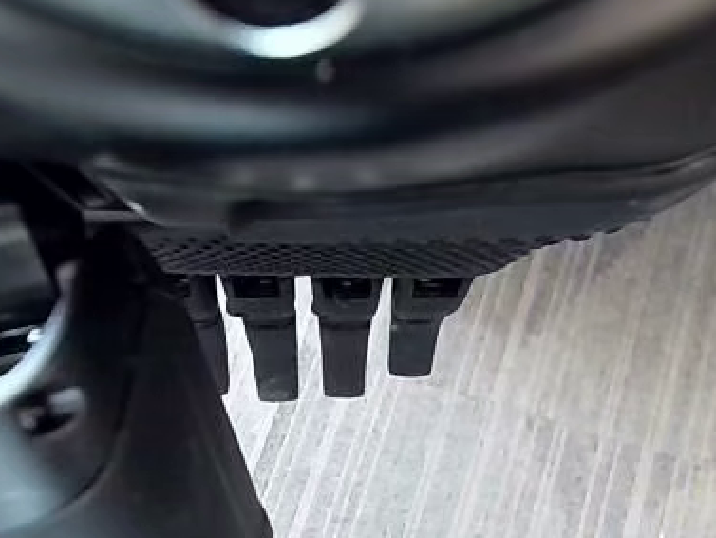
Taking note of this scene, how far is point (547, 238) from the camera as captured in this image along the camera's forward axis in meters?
0.079

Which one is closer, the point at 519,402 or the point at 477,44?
the point at 477,44

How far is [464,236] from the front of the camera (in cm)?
7.3

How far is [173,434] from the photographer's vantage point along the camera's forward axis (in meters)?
0.063

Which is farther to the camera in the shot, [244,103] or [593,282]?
[593,282]

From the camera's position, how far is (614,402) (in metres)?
0.602

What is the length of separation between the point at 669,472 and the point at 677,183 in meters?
0.616

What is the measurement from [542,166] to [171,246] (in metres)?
0.048

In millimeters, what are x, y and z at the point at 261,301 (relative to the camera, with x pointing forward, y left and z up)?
(128, 22, -7)

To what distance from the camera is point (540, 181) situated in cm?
6.6

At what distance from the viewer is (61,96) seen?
0.047 metres

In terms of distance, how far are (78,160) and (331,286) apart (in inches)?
3.32

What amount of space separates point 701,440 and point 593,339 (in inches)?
5.60

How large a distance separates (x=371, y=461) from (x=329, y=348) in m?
0.491

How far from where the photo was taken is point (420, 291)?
13.8 cm

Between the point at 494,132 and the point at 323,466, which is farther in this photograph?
the point at 323,466

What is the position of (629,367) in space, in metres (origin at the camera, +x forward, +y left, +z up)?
(0.611, -0.287, -0.106)

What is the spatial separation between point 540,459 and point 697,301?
239mm

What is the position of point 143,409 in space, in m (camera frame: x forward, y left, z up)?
(0.060, 0.023, -0.015)

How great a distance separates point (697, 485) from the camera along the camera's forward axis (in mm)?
568

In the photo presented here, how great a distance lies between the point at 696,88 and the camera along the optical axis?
60mm
